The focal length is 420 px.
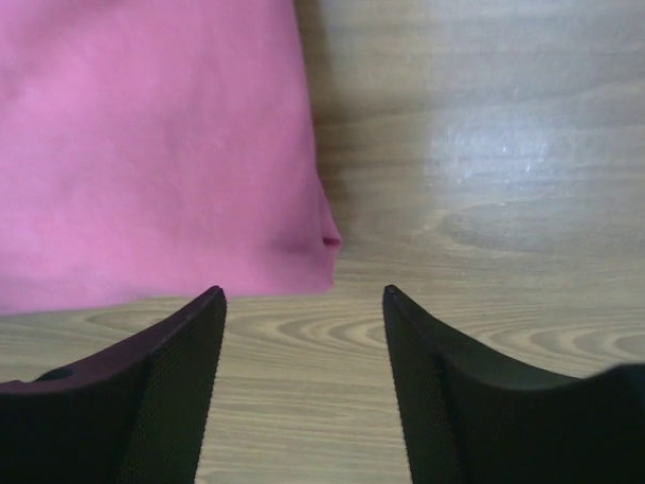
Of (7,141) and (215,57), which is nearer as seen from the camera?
(215,57)

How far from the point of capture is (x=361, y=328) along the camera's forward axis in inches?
9.21

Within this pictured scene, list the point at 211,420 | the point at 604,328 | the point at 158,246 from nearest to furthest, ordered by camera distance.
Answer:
the point at 158,246 → the point at 604,328 → the point at 211,420

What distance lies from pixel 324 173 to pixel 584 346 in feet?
0.54

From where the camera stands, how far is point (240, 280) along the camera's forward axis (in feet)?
0.60

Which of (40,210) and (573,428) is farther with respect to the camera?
(40,210)

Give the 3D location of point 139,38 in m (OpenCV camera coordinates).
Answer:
(-0.062, -0.069, 0.138)

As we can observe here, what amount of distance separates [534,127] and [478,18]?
48mm

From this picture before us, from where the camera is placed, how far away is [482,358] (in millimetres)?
83

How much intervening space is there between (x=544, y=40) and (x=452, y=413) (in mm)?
143

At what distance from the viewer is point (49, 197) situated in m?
0.18

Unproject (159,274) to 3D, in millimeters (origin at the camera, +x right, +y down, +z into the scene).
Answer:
(-76, 15, 192)

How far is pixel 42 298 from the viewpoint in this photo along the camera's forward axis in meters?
0.22

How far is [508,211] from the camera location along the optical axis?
7.35 inches

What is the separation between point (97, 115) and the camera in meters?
0.15

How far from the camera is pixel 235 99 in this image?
0.478ft

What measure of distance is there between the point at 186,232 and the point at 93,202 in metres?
0.04

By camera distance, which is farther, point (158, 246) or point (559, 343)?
point (559, 343)

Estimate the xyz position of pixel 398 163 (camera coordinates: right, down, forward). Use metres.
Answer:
(0.033, -0.034, 0.182)

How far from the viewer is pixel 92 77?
0.15 metres

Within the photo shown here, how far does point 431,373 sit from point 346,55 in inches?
5.02

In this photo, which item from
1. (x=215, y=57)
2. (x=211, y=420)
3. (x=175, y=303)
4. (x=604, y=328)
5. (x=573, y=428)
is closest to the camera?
(x=573, y=428)

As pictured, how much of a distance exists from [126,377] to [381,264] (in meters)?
0.15
